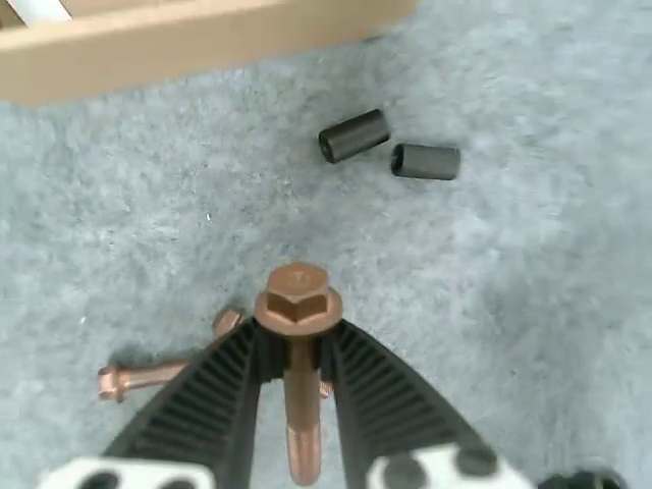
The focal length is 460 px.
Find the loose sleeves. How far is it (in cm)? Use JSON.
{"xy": [354, 136], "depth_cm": 23.8}
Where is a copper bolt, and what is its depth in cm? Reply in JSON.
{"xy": [297, 307], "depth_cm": 10.9}
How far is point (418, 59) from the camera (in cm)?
26.1
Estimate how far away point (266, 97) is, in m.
0.242
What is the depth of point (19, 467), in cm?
22.2
